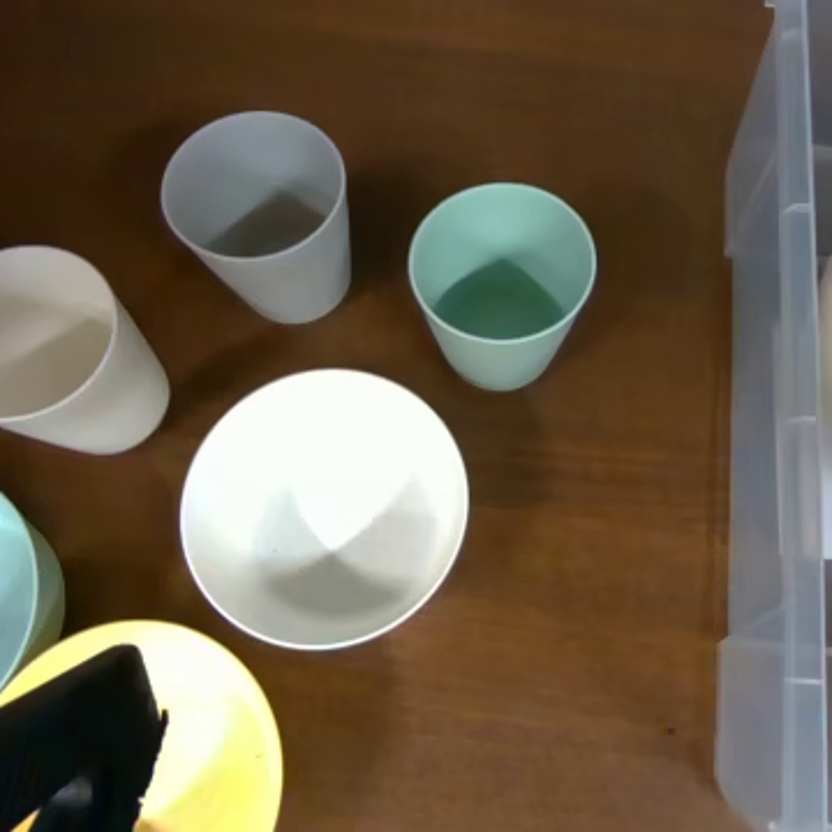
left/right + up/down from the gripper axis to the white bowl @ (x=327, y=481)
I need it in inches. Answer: 3.7 inches left and 4.5 inches down
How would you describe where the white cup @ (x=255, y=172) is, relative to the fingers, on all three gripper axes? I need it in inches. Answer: 5.0 inches left, 0.8 inches up and 11.9 inches forward
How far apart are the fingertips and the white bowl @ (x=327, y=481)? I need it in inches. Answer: approx. 11.1 inches
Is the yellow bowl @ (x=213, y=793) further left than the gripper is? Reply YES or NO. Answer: YES
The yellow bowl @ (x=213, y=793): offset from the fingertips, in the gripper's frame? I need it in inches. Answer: 5.2 inches left, 8.4 inches down and 5.7 inches forward
